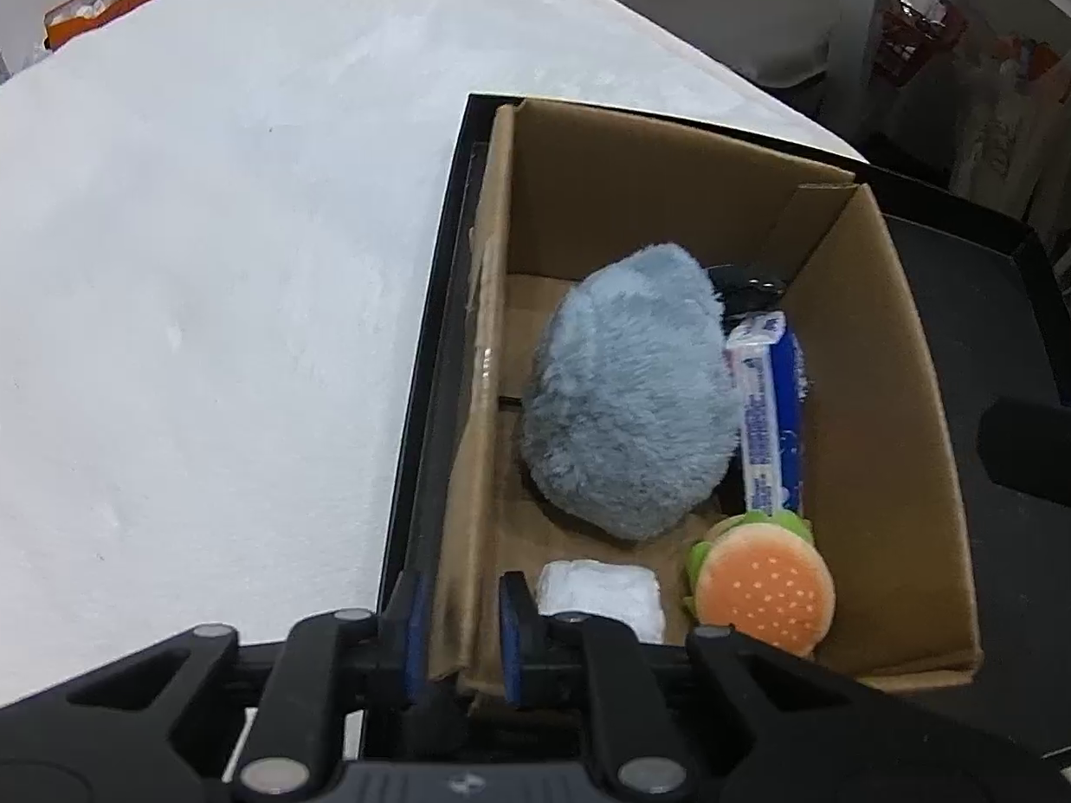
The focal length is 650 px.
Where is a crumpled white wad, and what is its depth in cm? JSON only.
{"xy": [603, 592], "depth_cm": 19.8}
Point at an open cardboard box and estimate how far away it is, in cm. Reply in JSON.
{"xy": [896, 411], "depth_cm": 18.8}
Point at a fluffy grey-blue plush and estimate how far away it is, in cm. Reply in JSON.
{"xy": [633, 402], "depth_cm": 18.6}
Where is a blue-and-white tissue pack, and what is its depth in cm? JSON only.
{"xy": [772, 411], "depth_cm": 20.0}
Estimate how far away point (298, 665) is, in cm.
8.4
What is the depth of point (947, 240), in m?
0.334
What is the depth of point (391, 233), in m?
0.315
